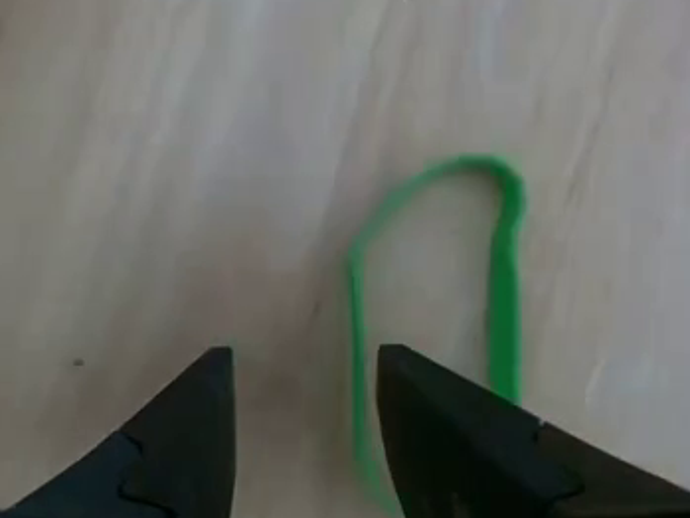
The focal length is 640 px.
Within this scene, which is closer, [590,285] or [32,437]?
[32,437]

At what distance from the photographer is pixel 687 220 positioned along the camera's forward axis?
0.140 m

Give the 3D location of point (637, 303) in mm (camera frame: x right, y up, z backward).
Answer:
(57, -9, -137)

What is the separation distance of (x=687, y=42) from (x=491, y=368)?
7.9 cm

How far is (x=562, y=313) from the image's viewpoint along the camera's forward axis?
132 millimetres

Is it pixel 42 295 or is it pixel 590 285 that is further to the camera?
pixel 590 285

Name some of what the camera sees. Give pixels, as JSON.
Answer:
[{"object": "green rubber band", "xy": [435, 319]}]

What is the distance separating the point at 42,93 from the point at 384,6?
0.215 ft

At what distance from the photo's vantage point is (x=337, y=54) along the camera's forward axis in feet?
0.396

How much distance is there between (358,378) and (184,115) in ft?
0.189

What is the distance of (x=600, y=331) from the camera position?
0.134m

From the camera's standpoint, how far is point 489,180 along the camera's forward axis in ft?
0.422

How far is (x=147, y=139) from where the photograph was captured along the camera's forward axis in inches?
4.34

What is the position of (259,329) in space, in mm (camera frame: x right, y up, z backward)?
(-16, -13, -115)

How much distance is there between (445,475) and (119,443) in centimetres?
4.0

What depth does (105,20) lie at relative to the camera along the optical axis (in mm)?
109

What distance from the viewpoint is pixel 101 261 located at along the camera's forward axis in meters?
0.107
